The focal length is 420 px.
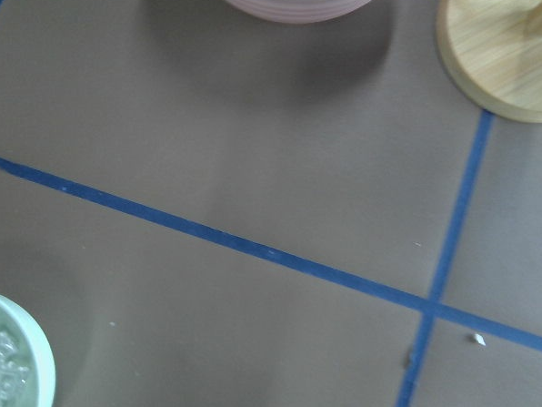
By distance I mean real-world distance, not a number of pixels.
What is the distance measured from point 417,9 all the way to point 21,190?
0.343 metres

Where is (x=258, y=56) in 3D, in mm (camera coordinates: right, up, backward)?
(-10, 117, -335)

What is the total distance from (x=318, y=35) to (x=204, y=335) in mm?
248

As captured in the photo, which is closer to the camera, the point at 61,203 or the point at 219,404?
the point at 219,404

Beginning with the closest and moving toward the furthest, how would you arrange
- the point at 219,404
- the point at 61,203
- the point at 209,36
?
the point at 219,404, the point at 61,203, the point at 209,36

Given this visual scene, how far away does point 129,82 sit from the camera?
331 millimetres

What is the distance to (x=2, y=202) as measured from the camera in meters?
0.316

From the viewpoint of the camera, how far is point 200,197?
0.317 metres

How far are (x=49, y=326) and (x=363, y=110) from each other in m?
0.283

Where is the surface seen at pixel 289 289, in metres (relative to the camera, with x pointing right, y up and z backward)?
(0.014, -0.062, -0.307)

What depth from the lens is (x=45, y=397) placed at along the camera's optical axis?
282mm

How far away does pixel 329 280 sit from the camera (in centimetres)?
30.8

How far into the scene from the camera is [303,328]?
0.303m

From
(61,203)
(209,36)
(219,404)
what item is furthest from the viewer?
(209,36)

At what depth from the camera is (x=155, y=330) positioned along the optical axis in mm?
302

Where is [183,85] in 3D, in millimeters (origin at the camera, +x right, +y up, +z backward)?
(-69, 93, -331)

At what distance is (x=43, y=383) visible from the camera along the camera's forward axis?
0.275 meters

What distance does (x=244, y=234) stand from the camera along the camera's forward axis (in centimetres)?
31.3

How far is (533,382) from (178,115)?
1.067ft

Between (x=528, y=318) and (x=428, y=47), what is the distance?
0.218 m

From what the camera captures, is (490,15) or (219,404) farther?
(490,15)

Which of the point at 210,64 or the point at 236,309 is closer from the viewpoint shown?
the point at 236,309

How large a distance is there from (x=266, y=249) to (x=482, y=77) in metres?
0.209
